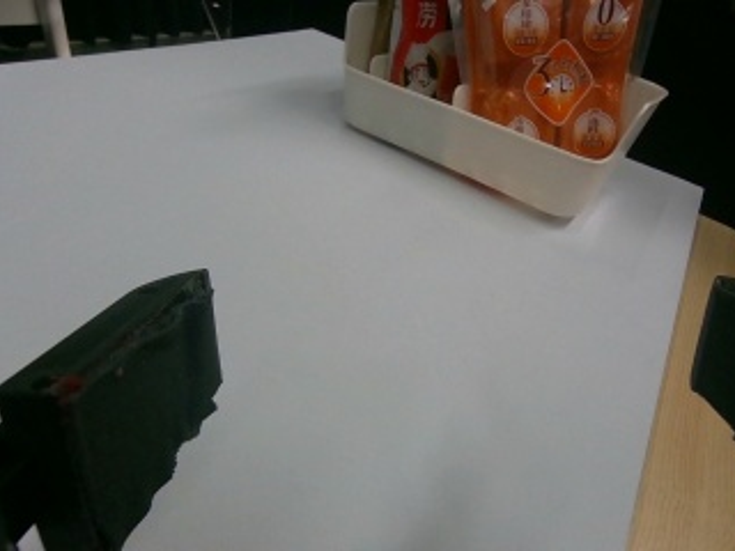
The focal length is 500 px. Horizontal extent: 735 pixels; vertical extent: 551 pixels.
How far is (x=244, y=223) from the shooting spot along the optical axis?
28.8cm

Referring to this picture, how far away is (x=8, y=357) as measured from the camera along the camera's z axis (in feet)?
0.63

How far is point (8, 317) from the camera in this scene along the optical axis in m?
0.21

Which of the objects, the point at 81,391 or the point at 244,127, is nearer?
the point at 81,391

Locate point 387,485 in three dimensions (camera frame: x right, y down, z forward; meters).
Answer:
(0.007, 0.075, 0.177)

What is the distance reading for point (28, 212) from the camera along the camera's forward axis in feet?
0.85

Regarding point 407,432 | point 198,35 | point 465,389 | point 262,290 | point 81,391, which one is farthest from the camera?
point 198,35

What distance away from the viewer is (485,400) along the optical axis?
8.49 inches

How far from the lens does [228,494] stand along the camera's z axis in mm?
166

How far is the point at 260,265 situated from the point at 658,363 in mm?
217

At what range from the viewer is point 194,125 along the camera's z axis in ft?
1.22

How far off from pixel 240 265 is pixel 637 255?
272mm

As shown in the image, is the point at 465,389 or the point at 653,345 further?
the point at 653,345

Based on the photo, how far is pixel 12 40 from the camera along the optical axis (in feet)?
6.06

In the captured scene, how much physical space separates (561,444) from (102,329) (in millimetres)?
190

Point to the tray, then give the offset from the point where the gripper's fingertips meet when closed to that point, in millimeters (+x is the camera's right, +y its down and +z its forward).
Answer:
(485, 132), offset (63, -106, 229)

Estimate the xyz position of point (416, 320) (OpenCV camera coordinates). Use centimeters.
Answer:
(2.5, 2.2, 24.9)

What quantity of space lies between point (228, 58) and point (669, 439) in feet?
1.60
